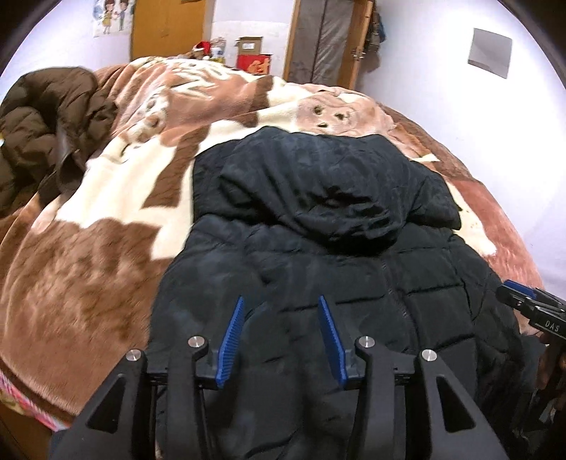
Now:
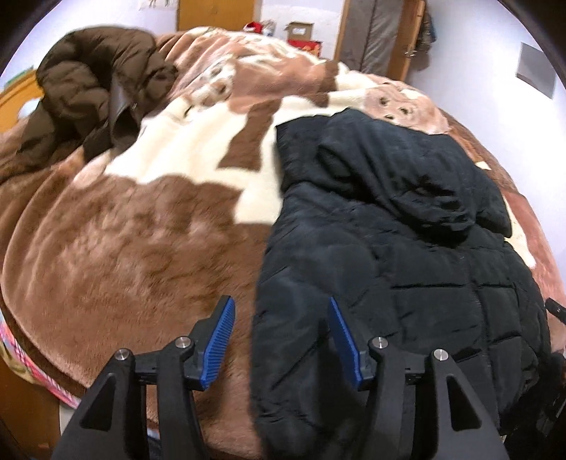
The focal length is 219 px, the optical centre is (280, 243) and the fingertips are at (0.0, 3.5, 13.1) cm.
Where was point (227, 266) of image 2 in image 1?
[139, 300]
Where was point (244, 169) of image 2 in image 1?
[164, 206]
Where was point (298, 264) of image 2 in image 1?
[181, 296]
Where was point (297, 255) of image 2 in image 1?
[181, 288]
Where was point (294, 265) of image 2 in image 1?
[178, 298]
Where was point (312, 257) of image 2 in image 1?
[194, 289]
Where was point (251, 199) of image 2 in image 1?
[167, 235]
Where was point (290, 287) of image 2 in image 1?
[174, 317]
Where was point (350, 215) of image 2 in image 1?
[247, 241]
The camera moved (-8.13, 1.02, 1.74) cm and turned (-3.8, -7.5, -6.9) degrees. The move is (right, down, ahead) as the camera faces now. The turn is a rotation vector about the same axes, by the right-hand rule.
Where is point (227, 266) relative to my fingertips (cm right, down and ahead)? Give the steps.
Match in image 1: (139, 300)
Lens distortion: too large to triangulate
Estimated depth: about 20.1 cm
Right of the camera = (x - centre x) * depth / focal length = (227 - 280) * 20.1 / 219 = -4.9 cm
Down from the camera = (y - centre y) * depth / focal length = (266 - 243) * 20.1 / 219 = 2.1 cm
Offset = (right, down, depth) - fingertips = (-4.9, 2.1, 20.1) - (0.0, 3.5, 13.1) = (-4.9, -1.4, 7.0) cm
Between the fingers? no
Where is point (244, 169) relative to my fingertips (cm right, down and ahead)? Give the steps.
Match in image 1: (164, 206)
Lens distortion: too large to triangulate
Estimated depth: about 31.4 cm
Right of the camera: about -5.3 cm
Down from the camera: about -11.1 cm
Offset = (right, down, depth) - fingertips = (-5.3, -11.1, 31.4) - (0.0, 3.5, 13.1) = (-5.3, -14.6, 18.3) cm
Between the fingers? no
